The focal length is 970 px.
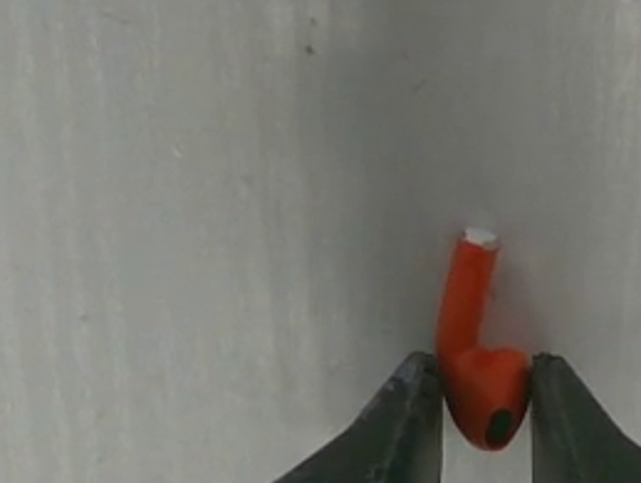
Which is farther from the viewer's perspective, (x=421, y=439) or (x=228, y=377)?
(x=228, y=377)

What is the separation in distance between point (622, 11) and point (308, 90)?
0.045 m

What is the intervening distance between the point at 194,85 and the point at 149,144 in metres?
0.011

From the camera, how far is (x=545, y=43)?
13.1cm

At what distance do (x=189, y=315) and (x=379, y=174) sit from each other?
3.8 centimetres

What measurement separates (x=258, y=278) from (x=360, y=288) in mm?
15

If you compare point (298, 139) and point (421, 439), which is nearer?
point (421, 439)

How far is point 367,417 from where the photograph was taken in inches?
4.52

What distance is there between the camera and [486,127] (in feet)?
0.447

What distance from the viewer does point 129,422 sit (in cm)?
16.2

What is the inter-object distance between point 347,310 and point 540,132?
0.132 ft

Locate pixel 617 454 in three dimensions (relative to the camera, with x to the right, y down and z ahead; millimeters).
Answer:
(31, 22, 97)

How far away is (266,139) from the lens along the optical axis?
0.142 metres

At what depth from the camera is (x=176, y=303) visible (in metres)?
0.153

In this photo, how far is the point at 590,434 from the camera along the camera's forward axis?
0.341 ft

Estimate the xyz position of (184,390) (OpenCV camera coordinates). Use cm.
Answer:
(-2.1, 2.4, 15.8)

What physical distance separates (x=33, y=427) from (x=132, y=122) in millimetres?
55

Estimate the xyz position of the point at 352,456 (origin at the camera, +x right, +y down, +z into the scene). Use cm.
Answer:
(0.4, 2.2, 10.1)

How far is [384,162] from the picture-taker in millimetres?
140

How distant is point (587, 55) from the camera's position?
130 mm

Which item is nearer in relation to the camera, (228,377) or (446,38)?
(446,38)
